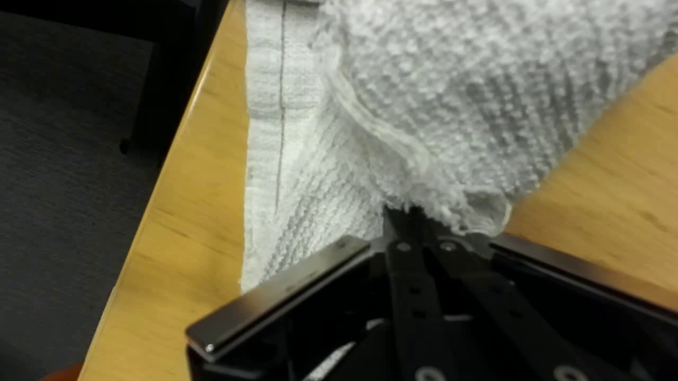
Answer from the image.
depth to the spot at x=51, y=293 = 100 centimeters
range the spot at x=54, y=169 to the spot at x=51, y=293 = 33 centimeters
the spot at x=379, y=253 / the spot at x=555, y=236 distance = 11 centimeters
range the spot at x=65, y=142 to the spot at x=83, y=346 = 55 centimeters
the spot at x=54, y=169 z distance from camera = 91 centimeters
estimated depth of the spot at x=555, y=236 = 19 centimeters
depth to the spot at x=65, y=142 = 89 centimeters
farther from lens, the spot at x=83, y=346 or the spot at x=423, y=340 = the spot at x=83, y=346
